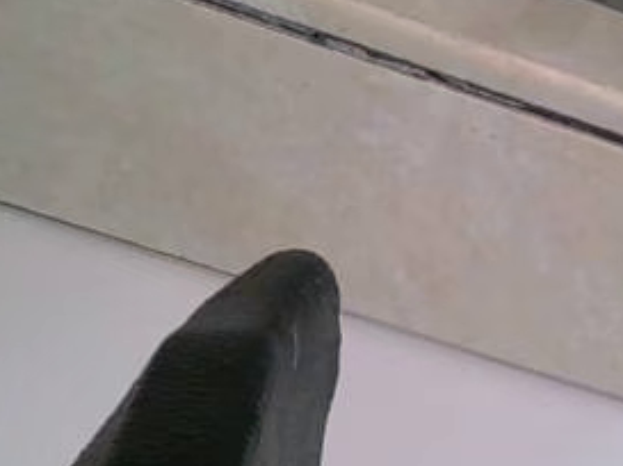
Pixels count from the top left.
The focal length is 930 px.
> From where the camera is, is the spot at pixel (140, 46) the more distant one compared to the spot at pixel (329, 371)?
yes
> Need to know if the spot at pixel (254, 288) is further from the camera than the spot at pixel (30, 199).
no
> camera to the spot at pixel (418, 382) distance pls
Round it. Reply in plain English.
I'd estimate 26 centimetres.
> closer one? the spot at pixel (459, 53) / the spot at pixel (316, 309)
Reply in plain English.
It looks like the spot at pixel (316, 309) is nearer.
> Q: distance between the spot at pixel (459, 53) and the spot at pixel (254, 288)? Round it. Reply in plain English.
Just about 13 centimetres.
